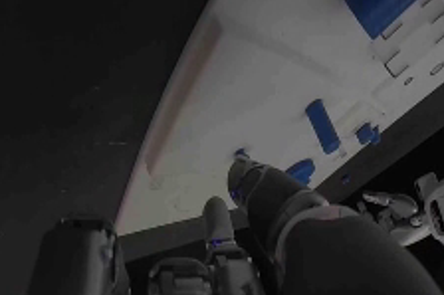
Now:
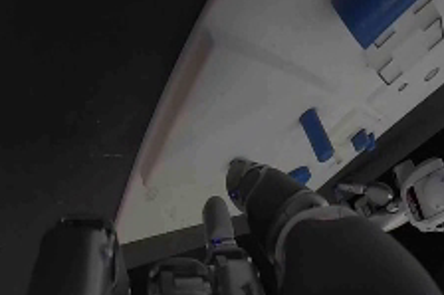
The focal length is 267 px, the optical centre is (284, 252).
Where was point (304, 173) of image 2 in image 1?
[308, 166]
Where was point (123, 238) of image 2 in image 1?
[127, 229]
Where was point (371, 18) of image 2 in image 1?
[380, 9]
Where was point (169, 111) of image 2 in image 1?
[175, 99]
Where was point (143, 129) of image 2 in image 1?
[149, 118]
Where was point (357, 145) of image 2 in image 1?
[362, 138]
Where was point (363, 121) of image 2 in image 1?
[369, 114]
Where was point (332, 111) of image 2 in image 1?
[338, 103]
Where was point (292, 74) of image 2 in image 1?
[299, 64]
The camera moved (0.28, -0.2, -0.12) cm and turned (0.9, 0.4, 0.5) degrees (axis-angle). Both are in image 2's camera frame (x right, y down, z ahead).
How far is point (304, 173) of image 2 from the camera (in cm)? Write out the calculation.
Match in image 1: (308, 166)
Lens distortion: too large to triangulate
Estimated depth ≈ 35.1 cm
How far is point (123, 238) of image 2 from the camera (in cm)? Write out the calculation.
Match in image 1: (127, 229)
Lens distortion: too large to triangulate
Estimated depth ≈ 24.5 cm
